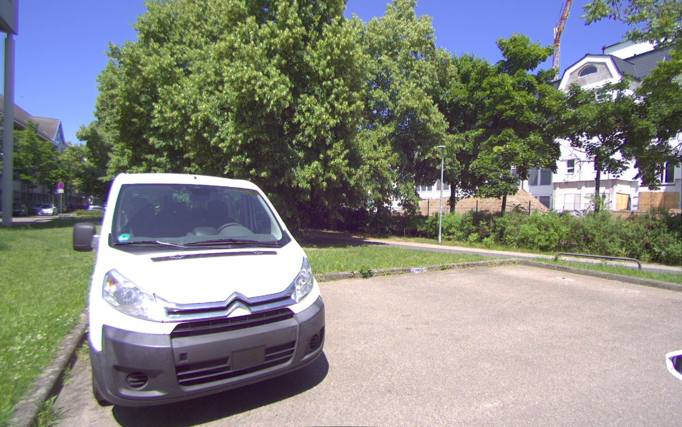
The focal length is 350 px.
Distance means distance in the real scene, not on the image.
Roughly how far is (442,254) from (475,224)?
20.2 feet

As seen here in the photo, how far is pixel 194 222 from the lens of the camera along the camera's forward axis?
17.8ft

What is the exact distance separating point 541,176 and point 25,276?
56367 millimetres

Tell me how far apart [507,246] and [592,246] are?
3060 mm

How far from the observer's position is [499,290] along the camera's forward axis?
712cm

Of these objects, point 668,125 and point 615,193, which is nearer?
point 668,125

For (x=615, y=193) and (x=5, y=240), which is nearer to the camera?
(x=5, y=240)

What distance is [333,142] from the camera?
12874mm

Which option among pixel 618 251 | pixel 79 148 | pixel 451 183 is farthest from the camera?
pixel 79 148

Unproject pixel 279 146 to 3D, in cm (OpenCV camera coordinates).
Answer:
(-247, -257, 1344)

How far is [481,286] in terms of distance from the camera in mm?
7438

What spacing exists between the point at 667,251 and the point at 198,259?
598 inches

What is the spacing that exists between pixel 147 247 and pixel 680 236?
1608 centimetres

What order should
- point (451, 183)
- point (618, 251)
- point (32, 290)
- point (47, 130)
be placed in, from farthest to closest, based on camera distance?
point (47, 130), point (451, 183), point (618, 251), point (32, 290)

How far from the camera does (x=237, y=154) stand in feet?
40.5

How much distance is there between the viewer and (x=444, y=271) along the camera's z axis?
9099 mm

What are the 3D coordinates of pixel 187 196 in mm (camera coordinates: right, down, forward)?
(-1686, -206, 3771)

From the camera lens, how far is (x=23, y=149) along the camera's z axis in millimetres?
46289

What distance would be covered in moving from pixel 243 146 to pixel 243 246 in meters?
9.52

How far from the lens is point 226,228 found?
4.70 metres

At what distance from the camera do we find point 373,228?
21.0 metres

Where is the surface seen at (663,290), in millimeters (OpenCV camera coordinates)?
(6840, 1526, 7480)
